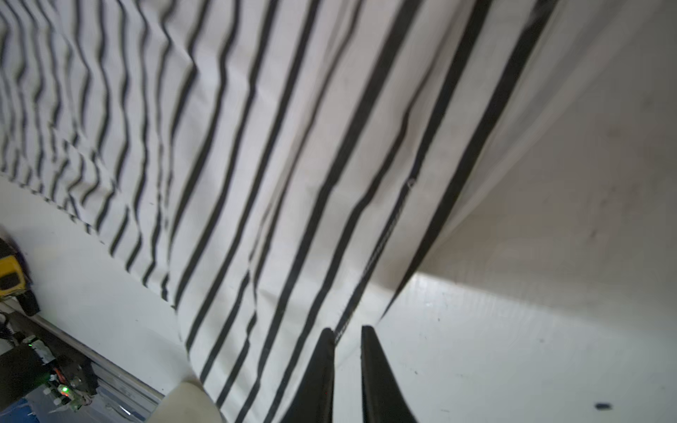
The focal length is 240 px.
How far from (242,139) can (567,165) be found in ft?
0.45

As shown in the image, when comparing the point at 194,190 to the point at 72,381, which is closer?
the point at 194,190

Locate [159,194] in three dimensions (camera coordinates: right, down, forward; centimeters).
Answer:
(-11.9, -0.9, 15.5)

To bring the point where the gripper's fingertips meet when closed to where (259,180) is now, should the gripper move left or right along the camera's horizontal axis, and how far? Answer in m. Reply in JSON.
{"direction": "left", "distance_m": 0.044}

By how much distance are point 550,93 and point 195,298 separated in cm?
21.8

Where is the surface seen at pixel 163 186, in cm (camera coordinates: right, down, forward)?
(-11.4, -1.3, 15.0)

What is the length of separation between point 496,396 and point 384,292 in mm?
76

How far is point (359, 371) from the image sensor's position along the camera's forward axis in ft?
0.49

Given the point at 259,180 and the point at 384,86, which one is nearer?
the point at 384,86

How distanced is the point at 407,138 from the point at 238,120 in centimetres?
8.2

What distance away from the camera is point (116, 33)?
0.13 m

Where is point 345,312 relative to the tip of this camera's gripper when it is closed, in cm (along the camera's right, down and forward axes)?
(0.2, 0.4, 3.9)

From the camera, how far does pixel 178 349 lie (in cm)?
22.7

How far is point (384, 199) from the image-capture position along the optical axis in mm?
108

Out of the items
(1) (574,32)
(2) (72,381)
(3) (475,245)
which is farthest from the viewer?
(2) (72,381)

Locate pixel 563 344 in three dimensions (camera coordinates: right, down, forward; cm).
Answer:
(9.7, 5.6, 10.3)

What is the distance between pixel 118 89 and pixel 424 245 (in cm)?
19.1

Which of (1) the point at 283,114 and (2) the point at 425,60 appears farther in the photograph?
(1) the point at 283,114

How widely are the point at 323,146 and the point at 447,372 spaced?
12.8cm

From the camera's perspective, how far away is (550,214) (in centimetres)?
9.1

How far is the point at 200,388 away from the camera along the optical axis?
23.1cm

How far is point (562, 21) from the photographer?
75mm

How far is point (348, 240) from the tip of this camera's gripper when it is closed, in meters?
0.04

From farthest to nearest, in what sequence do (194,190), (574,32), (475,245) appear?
(194,190), (475,245), (574,32)

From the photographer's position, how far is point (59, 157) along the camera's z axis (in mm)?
183

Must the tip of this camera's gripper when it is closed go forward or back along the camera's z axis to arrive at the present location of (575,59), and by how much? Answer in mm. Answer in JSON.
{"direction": "back", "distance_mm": 19}

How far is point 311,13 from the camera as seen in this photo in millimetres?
94
